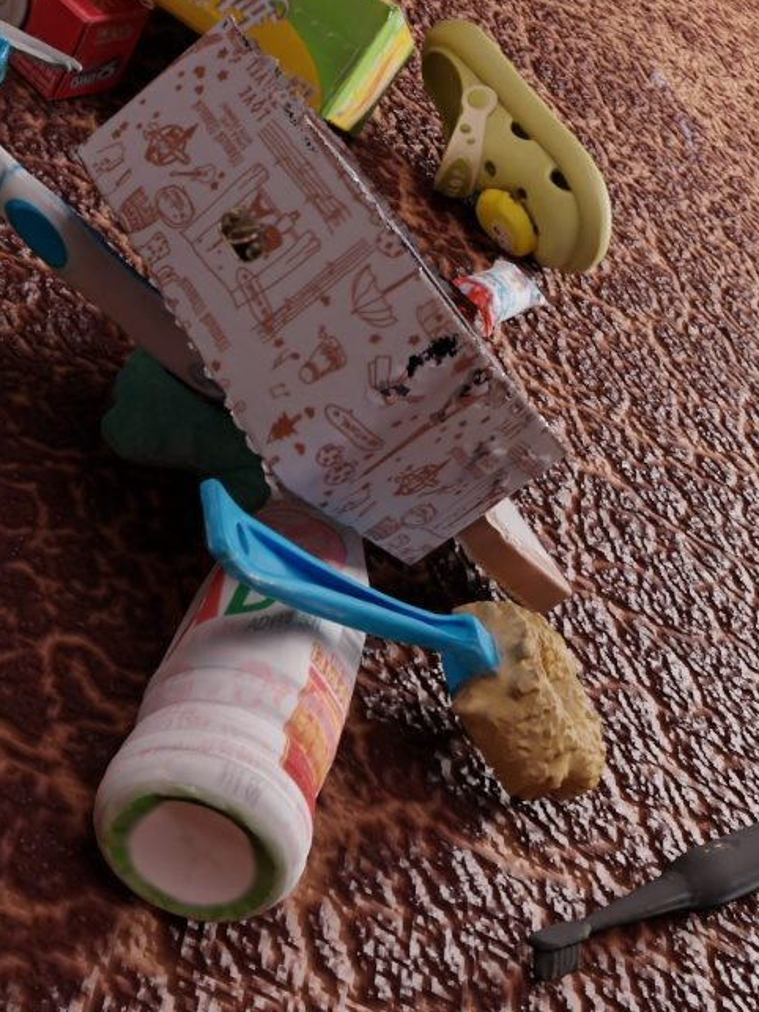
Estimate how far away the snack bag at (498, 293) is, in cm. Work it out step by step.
Edges: (464, 318), (530, 277)
True span across the line of sight ~ 4.5 cm
Apparent span = sqrt((530 - 464)**2 + (318 - 277)**2) = 78 px
Focal length ~ 1440 px
Distance from the camera = focal length * true span / apparent span = 1440 * 4.5 / 78 = 83.1 cm
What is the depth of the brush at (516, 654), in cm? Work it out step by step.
Edges: (205, 480), (596, 784)
True span across the line of sight ~ 17.4 cm
Apparent span = sqrt((596 - 205)**2 + (784 - 480)**2) = 495 px
Distance from the camera = focal length * true span / apparent span = 1440 * 17.4 / 495 = 50.6 cm
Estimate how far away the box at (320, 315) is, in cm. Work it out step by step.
Edges: (157, 76), (547, 610)
True span across the line of sight ~ 26.9 cm
Apparent span = sqrt((547 - 157)**2 + (610 - 76)**2) = 661 px
Distance from the camera = focal length * true span / apparent span = 1440 * 26.9 / 661 = 58.6 cm
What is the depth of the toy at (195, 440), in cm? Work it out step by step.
Edges: (112, 390), (266, 501)
True span across the line of sight ~ 7.9 cm
Apparent span = sqrt((266 - 112)**2 + (501 - 390)**2) = 190 px
Distance from the camera = focal length * true span / apparent span = 1440 * 7.9 / 190 = 59.9 cm
